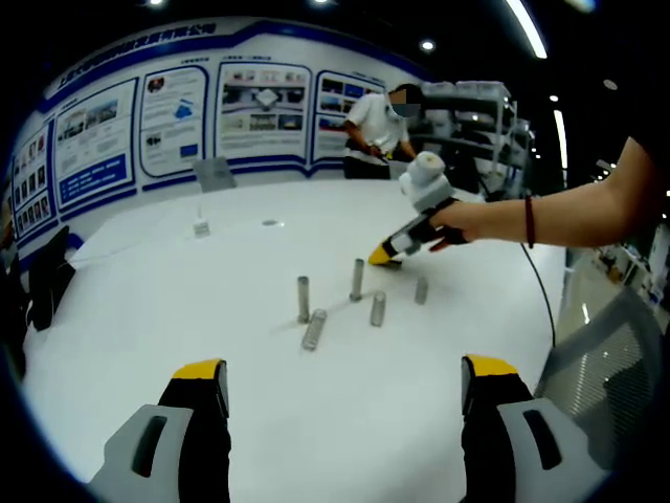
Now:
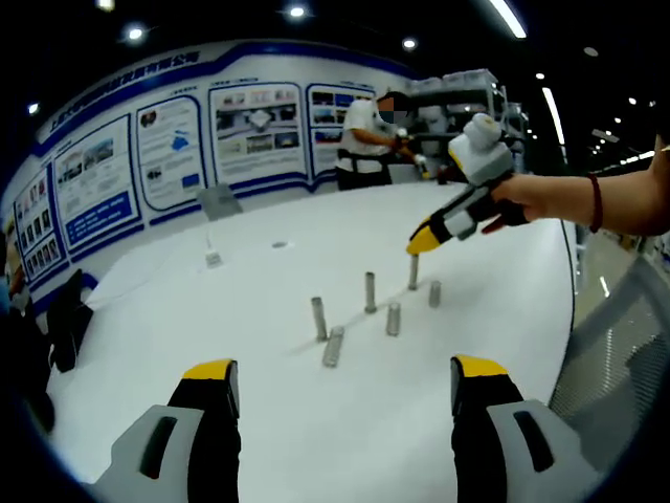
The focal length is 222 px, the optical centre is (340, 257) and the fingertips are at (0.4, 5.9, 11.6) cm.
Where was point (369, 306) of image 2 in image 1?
[354, 293]
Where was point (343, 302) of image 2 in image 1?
[329, 285]
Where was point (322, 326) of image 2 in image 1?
[306, 307]
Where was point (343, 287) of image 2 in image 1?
[331, 270]
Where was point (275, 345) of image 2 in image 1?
[256, 322]
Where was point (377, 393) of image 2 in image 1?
[356, 382]
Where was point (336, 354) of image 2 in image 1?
[316, 337]
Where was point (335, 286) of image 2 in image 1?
[322, 268]
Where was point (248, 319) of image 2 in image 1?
[231, 292]
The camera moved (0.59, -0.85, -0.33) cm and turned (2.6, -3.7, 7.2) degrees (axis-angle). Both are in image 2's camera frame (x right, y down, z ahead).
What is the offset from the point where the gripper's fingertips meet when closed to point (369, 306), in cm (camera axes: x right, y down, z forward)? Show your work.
Match in image 1: (354, 293)
Lens distortion: small
With the camera's turn undone = (354, 293) rotated by (-2.6, 3.7, -7.2) degrees = (374, 301)
Shift in x = 374 - 369 = 5 px, too small to triangulate
Estimated depth: about 29.0 cm
Right of the camera: about 3.8 cm
Down from the camera: about 6.6 cm
From the fingertips = (right, down, depth) - fingertips = (3.8, 6.6, 29.0) - (0.4, 5.9, 11.6) = (3.4, 0.7, 17.4) cm
Between the fingers? no
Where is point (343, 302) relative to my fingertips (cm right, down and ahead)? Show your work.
Match in image 1: (329, 285)
Lens distortion: small
With the camera's turn undone = (329, 285) rotated by (-2.6, 3.7, -7.2) degrees = (348, 296)
Shift in y = 296 - 302 = -6 px, too small to triangulate
Estimated depth: about 32.1 cm
Right of the camera = (x - centre x) * depth / focal length = (343 - 340) * 32.1 / 222 = 0.4 cm
Down from the camera = (y - centre y) * depth / focal length = (302 - 257) * 32.1 / 222 = 6.5 cm
From the fingertips = (right, down, depth) - fingertips = (0.4, 6.5, 32.1) - (0.4, 5.9, 11.6) = (0.0, 0.6, 20.5) cm
Between the fingers? no
